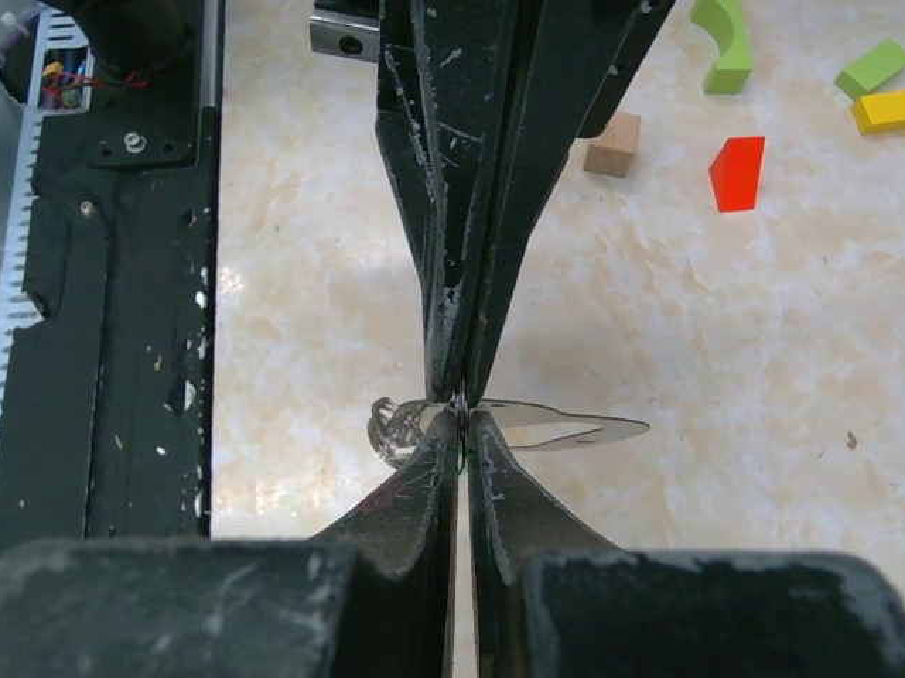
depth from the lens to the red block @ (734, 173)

Roughly 40.0 cm from the viewpoint.

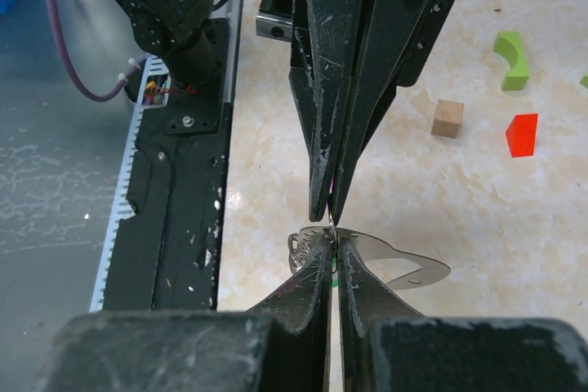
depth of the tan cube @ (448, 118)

Roughly 39.8 cm from the viewpoint.

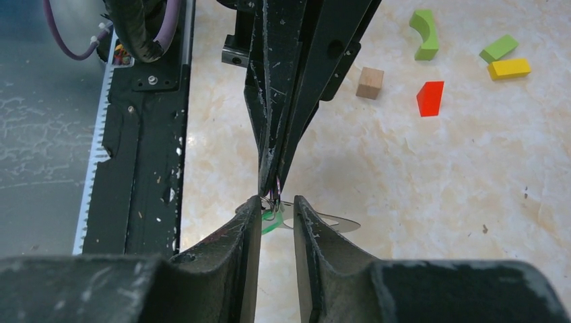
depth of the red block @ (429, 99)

Roughly 40.0 cm from the viewpoint.

